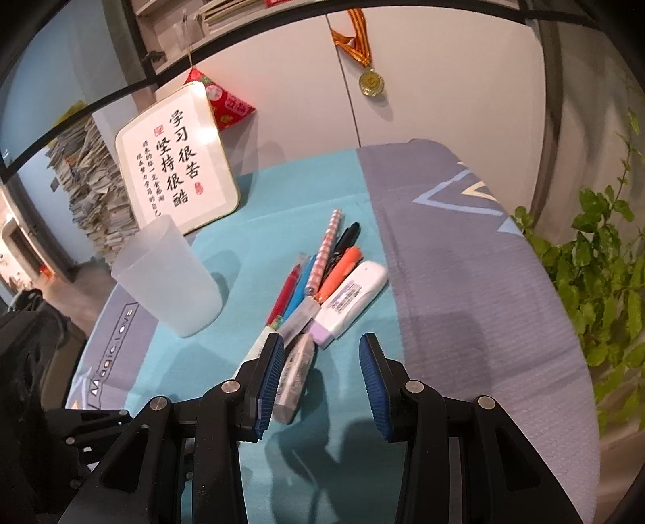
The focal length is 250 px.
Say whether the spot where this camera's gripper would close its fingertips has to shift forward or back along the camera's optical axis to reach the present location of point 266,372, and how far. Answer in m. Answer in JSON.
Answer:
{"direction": "back", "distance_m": 0.041}

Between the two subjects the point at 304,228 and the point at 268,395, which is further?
the point at 304,228

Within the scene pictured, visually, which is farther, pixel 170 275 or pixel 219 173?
pixel 219 173

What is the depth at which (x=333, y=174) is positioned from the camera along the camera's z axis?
0.354 metres

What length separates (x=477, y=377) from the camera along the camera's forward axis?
12.6cm

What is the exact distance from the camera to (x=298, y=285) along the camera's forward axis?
0.217 metres

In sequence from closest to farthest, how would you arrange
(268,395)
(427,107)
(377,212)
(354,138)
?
(268,395), (377,212), (427,107), (354,138)

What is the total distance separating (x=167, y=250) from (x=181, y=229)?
0.219m

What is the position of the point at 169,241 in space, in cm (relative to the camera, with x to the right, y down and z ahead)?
(-11.6, -2.6, 16.6)

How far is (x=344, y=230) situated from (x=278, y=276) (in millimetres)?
83

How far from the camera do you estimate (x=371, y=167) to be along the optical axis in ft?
1.134

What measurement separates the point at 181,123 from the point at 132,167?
11.4 cm

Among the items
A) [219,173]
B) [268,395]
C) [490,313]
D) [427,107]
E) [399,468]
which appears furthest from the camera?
[427,107]

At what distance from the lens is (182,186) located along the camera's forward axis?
32.6 centimetres

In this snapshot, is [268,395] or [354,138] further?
[354,138]

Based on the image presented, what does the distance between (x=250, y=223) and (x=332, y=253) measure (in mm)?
143

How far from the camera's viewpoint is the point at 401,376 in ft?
0.274

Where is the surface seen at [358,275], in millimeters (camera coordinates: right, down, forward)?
(29, 0, 188)

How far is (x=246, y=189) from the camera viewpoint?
403mm

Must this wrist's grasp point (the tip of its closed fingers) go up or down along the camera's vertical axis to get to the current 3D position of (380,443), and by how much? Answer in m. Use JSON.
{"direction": "down", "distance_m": 0.063}

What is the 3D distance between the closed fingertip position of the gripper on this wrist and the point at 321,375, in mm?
44

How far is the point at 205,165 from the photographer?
0.320 meters

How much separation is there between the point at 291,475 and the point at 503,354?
15.9cm

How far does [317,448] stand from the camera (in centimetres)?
12.5

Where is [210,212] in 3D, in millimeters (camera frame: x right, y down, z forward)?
(-167, -96, 345)

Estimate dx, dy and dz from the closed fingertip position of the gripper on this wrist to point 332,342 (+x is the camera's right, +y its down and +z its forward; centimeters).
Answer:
(0.8, 1.2, 4.6)

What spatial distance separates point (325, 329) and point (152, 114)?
1.402 ft
